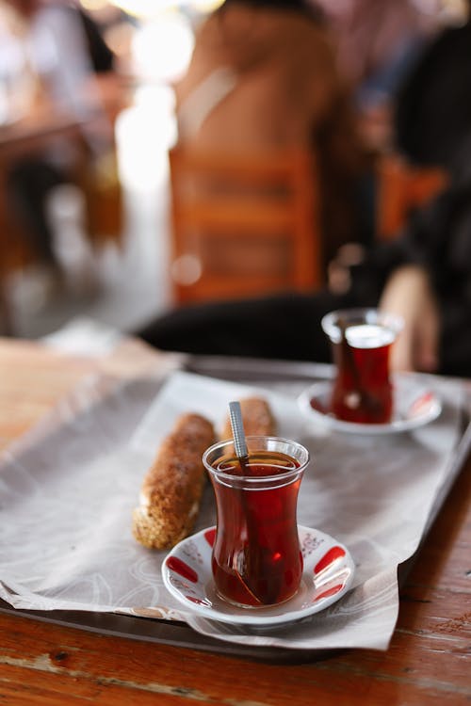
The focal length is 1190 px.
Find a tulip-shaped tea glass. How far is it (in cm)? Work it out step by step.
Location: (257, 521)
Edge pixels: (255, 605), (257, 438)
Apparent size = sqrt((257 - 255)**2 + (605 - 438)**2) = 167 px
Real size ~ 9.7 cm
Distance = focal length * real size / apparent size = 1190 * 9.7 / 167 = 69.1 cm
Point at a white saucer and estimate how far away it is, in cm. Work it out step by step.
Location: (305, 602)
Edge pixels: (164, 582), (352, 578)
Apparent size = sqrt((352 - 164)**2 + (582 - 578)**2) = 188 px
Real size ~ 10.9 cm
Distance = focal length * real size / apparent size = 1190 * 10.9 / 188 = 69.0 cm
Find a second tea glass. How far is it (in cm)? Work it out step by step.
Location: (362, 363)
Edge pixels: (360, 309), (364, 423)
Apparent size = sqrt((364 - 360)**2 + (423 - 309)**2) = 114 px
Real size ~ 8.5 cm
Distance = focal length * real size / apparent size = 1190 * 8.5 / 114 = 88.7 cm
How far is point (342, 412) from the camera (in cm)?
89.0
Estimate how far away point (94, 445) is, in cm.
86.4
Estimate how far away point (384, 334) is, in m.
0.897
